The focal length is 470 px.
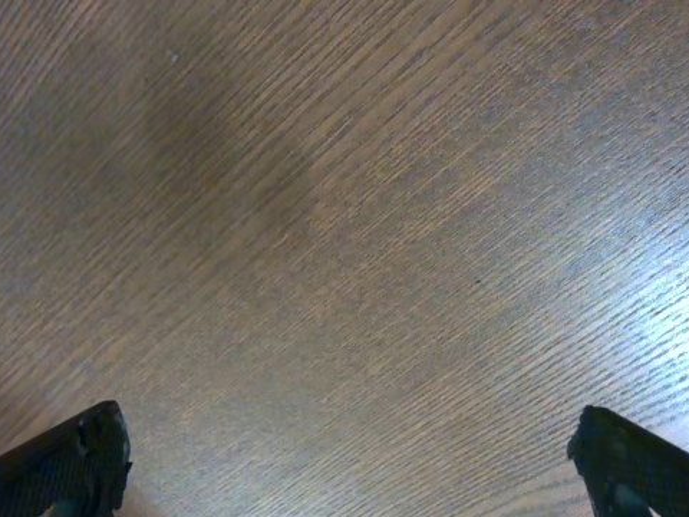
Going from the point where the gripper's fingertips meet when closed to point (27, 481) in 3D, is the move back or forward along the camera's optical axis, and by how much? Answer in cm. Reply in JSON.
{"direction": "back", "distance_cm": 2.8}

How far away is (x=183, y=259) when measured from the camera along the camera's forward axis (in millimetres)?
189

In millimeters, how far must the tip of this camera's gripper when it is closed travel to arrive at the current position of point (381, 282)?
92

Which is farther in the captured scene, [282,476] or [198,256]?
[282,476]

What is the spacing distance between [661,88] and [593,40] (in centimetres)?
2.8

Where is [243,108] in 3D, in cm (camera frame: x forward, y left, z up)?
(17.1, 3.7, 5.5)

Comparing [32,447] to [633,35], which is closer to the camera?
[32,447]

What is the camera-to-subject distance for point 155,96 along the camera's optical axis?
17.3 centimetres

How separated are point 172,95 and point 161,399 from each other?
0.129 m

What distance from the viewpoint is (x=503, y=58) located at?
158mm

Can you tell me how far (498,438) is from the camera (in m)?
0.194

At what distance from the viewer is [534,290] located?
17.7cm

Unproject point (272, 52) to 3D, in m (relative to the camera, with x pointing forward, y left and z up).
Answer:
(0.165, 0.026, 0.073)

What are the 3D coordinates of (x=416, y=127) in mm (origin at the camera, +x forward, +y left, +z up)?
(166, -26, 47)

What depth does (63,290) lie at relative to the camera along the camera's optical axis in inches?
7.79

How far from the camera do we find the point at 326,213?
0.178 m

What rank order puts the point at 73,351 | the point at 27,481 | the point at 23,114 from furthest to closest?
1. the point at 73,351
2. the point at 23,114
3. the point at 27,481

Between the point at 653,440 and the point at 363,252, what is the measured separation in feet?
0.388

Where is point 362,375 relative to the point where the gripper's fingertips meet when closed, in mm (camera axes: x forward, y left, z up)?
(98, -6, -14)

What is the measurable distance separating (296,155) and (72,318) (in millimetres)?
121

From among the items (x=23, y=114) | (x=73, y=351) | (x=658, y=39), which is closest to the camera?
(x=658, y=39)

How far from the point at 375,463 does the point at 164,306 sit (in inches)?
4.44

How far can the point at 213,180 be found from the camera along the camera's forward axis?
17.9 centimetres

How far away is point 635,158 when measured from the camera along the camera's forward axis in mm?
161

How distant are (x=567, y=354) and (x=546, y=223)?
5.4 centimetres

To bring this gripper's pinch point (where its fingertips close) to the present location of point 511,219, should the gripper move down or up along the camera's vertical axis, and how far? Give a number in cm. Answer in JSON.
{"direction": "up", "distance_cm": 4.9}

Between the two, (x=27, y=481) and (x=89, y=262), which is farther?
(x=89, y=262)
